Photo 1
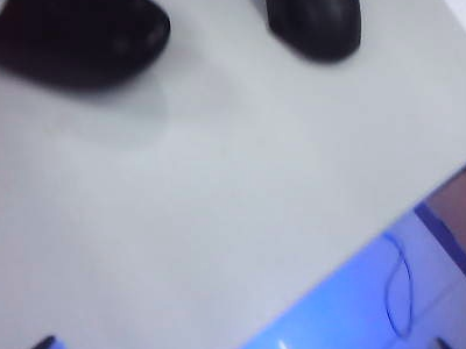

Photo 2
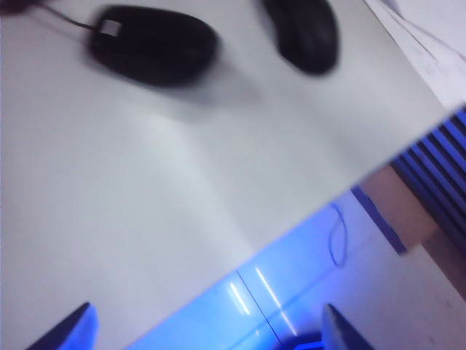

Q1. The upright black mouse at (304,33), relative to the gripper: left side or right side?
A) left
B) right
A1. B) right

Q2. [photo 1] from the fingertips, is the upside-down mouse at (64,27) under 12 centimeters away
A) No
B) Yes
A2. A) No

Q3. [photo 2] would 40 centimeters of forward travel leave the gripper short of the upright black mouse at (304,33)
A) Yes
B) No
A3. B) No

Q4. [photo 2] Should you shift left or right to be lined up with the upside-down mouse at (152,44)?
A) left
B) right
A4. A) left

